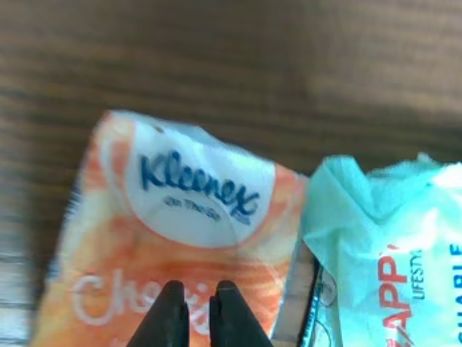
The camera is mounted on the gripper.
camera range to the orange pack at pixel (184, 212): 10.1 centimeters
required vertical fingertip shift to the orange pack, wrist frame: up 1.5 centimeters
